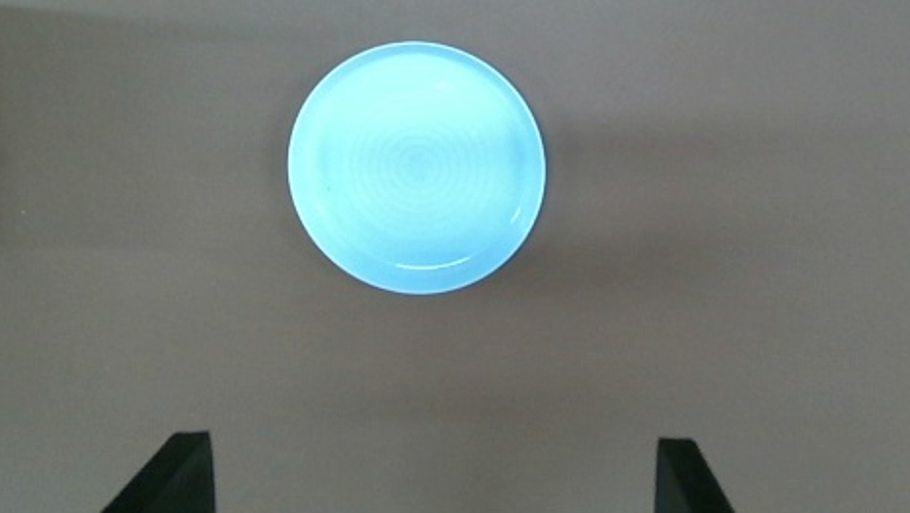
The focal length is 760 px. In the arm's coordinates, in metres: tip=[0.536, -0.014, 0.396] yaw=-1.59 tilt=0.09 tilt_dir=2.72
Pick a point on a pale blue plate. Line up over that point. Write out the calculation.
Pale blue plate: at (416, 151)
Where the gripper would land: (491, 154)
Error right in the image ≈ -0.055 m
Error up in the image ≈ 0.003 m
Image right, in the arm's axes = (cos(yaw), sin(yaw)) = (cos(-1.59), sin(-1.59)) = (-0.019, -1.000)
Image up, in the arm's axes = (-sin(yaw), cos(yaw)) = (1.000, -0.019)
Move = error right × image right + error up × image up = -0.055 × (-0.019, -1.000) + 0.003 × (1.000, -0.019) = (0.004, 0.055) m
New position = tip + move = (0.536, -0.014) + (0.004, 0.055) = (0.540, 0.041) m
Distance to move = √(0.004² + 0.055²) = 0.055 m
Already lined up (within 0.02 m)? 0.055 ≥ 0.02, so no
